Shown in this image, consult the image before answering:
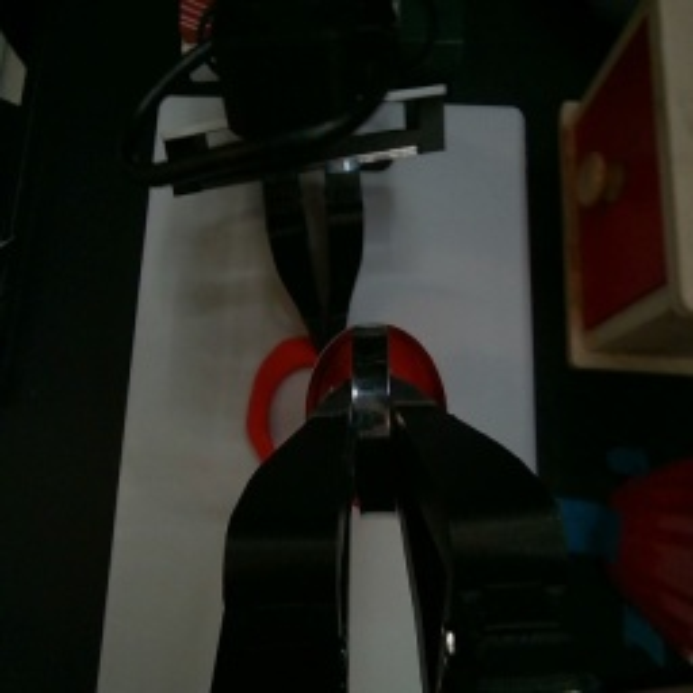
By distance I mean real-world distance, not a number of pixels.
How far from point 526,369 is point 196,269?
0.231 m

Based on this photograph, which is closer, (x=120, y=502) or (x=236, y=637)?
(x=236, y=637)

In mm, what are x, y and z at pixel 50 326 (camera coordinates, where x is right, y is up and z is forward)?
(-205, 9, 289)

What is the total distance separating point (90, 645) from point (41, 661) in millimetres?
29

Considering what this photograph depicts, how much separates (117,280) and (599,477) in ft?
1.132

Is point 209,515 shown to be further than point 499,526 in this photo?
Yes

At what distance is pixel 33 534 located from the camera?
26.7 centimetres

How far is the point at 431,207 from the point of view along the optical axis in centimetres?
30.3

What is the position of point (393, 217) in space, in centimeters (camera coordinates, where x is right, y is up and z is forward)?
(3.2, 6.7, 30.2)

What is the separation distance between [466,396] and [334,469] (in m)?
0.203

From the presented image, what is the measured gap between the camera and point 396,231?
30.0 cm

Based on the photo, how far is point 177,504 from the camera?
27.1 cm

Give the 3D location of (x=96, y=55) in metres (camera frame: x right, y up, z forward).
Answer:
(-0.198, 0.170, 0.329)

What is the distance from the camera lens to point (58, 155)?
313mm

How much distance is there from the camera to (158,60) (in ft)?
1.076

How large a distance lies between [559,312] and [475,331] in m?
0.069

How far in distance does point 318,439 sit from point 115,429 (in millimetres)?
232

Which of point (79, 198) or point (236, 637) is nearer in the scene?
point (236, 637)

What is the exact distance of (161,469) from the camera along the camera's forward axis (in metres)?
0.273

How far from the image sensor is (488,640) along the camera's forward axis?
2.60 inches

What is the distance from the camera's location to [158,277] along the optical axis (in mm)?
292
